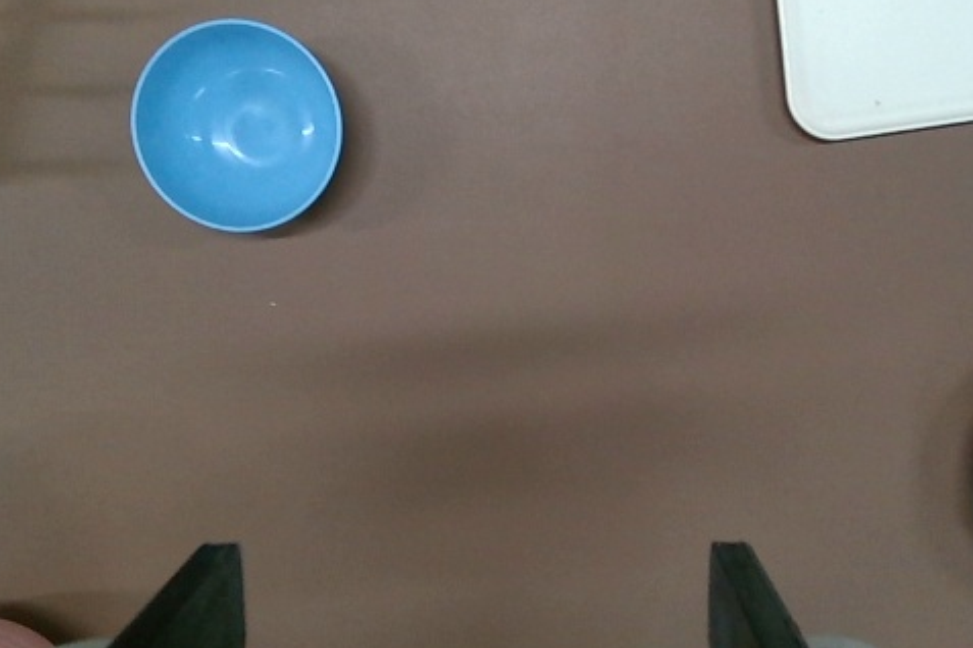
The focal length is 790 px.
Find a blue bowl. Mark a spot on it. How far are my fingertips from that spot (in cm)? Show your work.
Where the fingertips would meet: pixel (478, 560), depth ≈ 16.4 cm
Blue bowl: pixel (233, 104), depth ≈ 54.6 cm
Ahead = object depth - fingertip depth = 54.6 - 16.4 = 38.2 cm
Right of the fingertips ≈ -19.4 cm
Down from the fingertips ≈ -17.1 cm
Total distance = √(ahead² + right² + down²) = √(38.2² + (-19.4)² + (-17.1)²) = 46.1 cm
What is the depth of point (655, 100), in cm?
55.8
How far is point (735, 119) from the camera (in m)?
0.560
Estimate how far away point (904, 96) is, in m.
0.556
